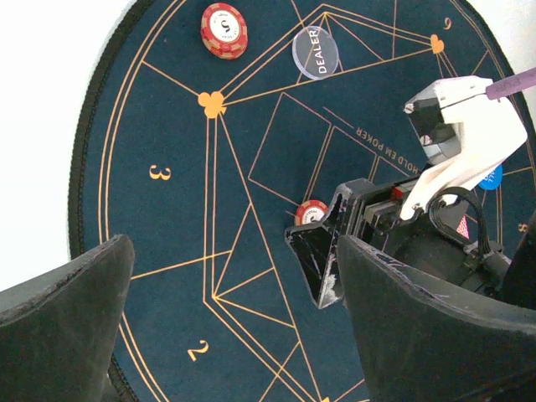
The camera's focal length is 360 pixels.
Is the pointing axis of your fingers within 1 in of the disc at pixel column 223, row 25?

yes

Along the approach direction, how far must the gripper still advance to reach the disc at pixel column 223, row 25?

21.9 cm

